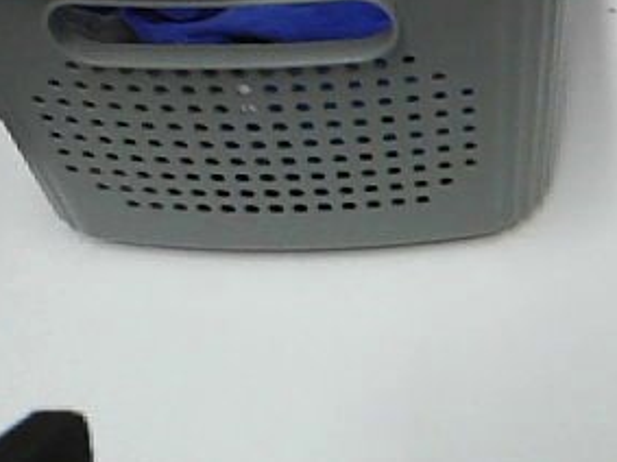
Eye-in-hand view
What distance is the grey perforated basket at pixel 304,96 from the camera at? Answer in cm. Roughly is fine.
approximately 40cm

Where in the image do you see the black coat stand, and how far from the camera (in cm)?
black coat stand not found

Compute the depth of point 367,62 in camera coordinates. Answer in cm. Roughly is fine.
approximately 38cm

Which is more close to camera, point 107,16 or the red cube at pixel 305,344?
no red cube in view

